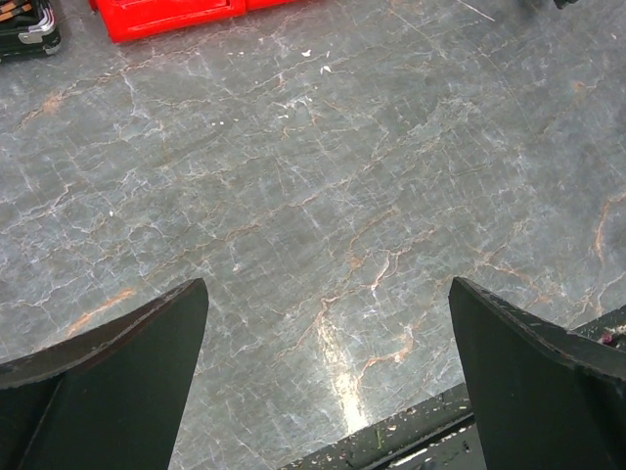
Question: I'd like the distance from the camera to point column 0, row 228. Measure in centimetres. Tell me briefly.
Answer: Point column 0, row 228 has a depth from the camera of 32.0 centimetres.

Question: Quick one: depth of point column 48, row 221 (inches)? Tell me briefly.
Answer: In this image, the depth of point column 48, row 221 is roughly 13.0 inches.

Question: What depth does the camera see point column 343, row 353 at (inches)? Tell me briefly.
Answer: The distance between the lens and point column 343, row 353 is 14.2 inches.

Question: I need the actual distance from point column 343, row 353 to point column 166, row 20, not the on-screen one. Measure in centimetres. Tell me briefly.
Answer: The distance of point column 343, row 353 from point column 166, row 20 is about 31.9 centimetres.

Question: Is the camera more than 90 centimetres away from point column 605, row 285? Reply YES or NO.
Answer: NO

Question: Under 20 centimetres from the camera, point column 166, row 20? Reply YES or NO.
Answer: NO

